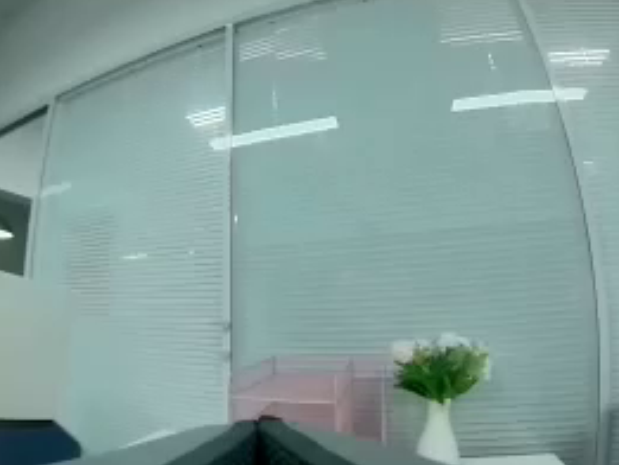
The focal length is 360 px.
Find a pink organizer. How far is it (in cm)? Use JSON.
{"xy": [337, 395], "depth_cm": 77.0}
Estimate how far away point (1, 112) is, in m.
2.08
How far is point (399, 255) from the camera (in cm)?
98.1
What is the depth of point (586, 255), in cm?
78.0
